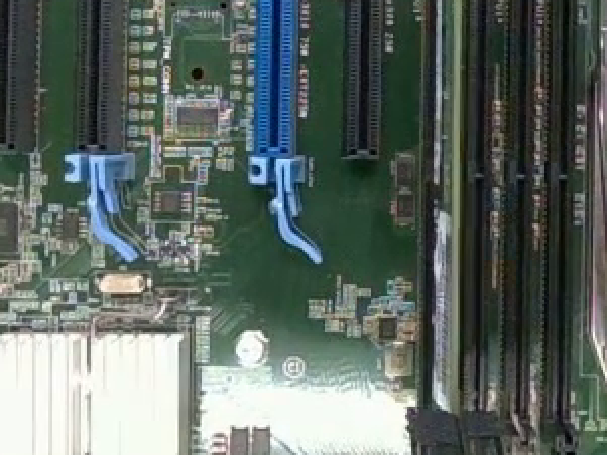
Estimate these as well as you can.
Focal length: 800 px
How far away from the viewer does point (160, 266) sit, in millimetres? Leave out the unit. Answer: 202
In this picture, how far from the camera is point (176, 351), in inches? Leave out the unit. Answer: 8
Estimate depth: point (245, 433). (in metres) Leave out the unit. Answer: 0.20
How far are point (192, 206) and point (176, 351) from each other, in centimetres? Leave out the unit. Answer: 3
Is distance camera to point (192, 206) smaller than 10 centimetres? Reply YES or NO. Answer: NO
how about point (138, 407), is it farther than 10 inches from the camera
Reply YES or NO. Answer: NO
